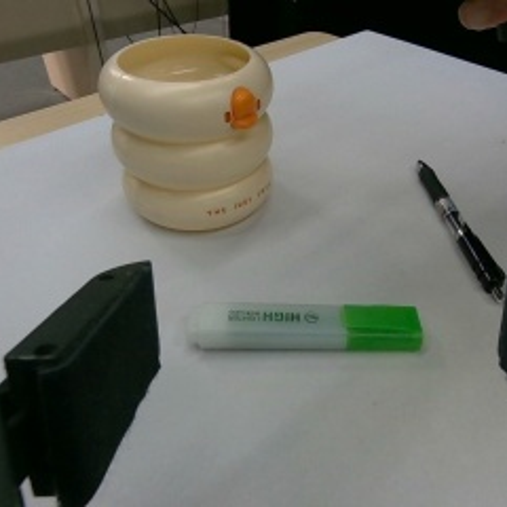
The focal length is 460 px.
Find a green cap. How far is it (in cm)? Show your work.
Position in the image: (381, 326)
Opposite edges: (345, 327), (421, 327)
Size in pixels = 421 − 345 = 76 px
Physical size ≈ 4.0 cm
Depth = focal length × physical size ÷ size in pixels = 460 × 4.0 ÷ 76 = 24.2 cm
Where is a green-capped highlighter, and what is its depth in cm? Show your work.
Position in the image: (252, 326)
Opposite edges: (186, 326), (421, 326)
Size in pixels = 421 − 186 = 235 px
Physical size ≈ 12.0 cm
Depth = focal length × physical size ÷ size in pixels = 460 × 12.0 ÷ 235 = 23.5 cm
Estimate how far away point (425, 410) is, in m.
0.215
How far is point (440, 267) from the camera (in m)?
0.289
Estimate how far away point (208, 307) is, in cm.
23.9
